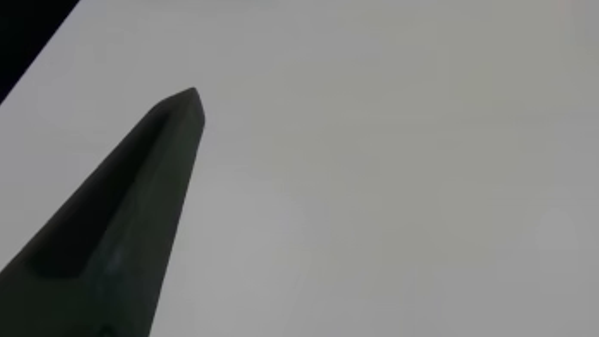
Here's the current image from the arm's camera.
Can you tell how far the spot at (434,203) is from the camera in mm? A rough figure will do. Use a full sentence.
From the viewpoint of this photo, the spot at (434,203) is 280 millimeters away.
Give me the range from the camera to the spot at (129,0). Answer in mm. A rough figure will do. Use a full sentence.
From the lens, the spot at (129,0) is about 453 millimeters away.
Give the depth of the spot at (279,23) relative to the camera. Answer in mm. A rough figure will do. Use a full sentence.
Measured from the camera, the spot at (279,23) is 409 millimeters away.
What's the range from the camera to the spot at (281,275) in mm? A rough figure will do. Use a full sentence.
The photo places the spot at (281,275) at a depth of 264 millimeters.
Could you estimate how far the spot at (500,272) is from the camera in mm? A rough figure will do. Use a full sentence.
In camera coordinates, the spot at (500,272) has a depth of 249 millimeters.
